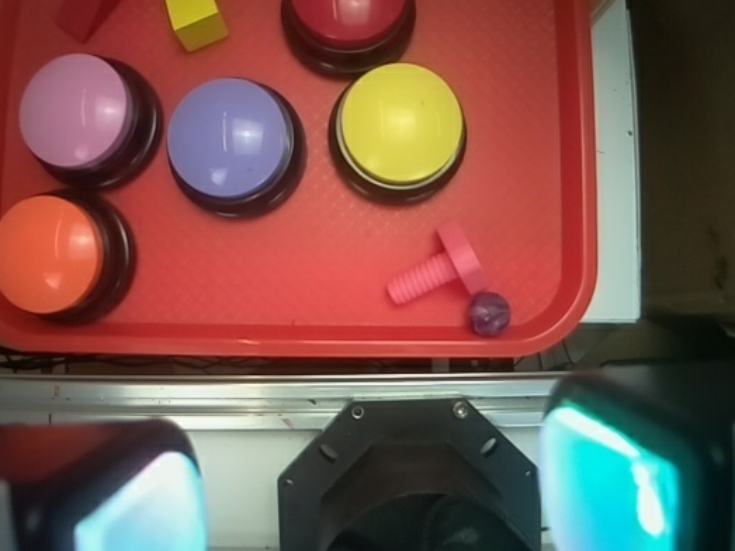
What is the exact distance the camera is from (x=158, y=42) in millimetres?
298

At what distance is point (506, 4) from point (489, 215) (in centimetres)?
14.4

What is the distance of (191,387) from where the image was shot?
279 mm

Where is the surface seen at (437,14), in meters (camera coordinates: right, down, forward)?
(0.046, -0.171, 0.299)

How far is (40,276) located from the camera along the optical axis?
24.5 centimetres

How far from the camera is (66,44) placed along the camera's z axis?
0.298 meters

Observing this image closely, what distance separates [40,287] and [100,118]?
10.0cm

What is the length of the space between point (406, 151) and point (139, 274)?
178 mm

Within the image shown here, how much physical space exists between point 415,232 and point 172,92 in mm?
180

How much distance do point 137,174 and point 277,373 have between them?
5.97 inches

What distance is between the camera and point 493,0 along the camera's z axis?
0.300 meters

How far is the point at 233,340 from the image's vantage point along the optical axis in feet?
0.882

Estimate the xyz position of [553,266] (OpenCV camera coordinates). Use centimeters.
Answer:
(11.7, -0.6, 28.9)

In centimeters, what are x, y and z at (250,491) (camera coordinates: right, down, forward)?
(-7.2, 13.2, 27.9)

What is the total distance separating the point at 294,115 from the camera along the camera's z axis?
27.5cm

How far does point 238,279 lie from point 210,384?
6.6cm

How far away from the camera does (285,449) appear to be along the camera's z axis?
11.06 inches

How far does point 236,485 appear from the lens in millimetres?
280
